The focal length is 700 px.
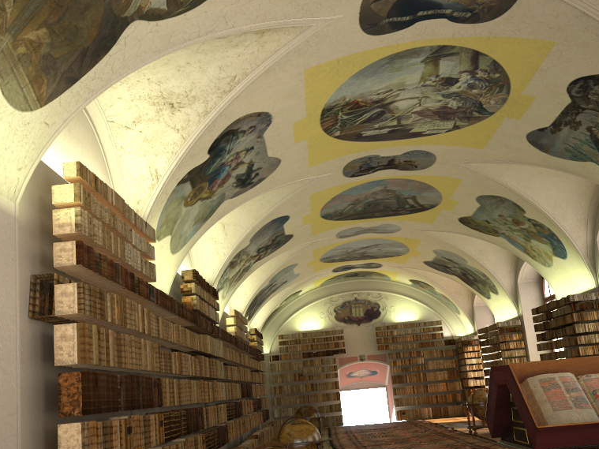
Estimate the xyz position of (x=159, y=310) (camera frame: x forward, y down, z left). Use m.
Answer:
(12.53, 1.56, 2.54)

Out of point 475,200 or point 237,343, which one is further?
point 237,343

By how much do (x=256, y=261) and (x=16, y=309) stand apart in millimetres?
15979

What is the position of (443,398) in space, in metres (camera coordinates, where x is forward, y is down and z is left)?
(35.22, 8.76, -7.20)

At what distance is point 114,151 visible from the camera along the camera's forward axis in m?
11.8

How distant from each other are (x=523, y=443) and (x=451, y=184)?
14.0m

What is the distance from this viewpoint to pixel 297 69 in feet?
38.9

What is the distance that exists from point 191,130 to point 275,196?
7.02 metres

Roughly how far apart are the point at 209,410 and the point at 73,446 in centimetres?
861

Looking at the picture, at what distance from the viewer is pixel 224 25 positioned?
9468 mm

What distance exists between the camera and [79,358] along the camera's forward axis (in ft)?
25.2

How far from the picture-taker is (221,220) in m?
19.0

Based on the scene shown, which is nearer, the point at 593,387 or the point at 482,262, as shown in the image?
the point at 593,387

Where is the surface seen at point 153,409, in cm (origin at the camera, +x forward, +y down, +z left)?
(1293, 348, 274)

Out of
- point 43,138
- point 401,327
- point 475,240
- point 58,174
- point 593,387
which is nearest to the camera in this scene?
point 593,387

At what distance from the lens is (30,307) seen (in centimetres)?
788

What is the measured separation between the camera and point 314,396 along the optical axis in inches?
1395

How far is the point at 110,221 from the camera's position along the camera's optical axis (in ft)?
30.4

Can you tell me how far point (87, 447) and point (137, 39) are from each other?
4753mm

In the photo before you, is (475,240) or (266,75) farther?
(475,240)

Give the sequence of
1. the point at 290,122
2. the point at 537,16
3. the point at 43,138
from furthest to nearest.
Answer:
the point at 290,122 > the point at 537,16 > the point at 43,138

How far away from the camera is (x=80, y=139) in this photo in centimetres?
1052

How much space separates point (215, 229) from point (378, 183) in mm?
4844
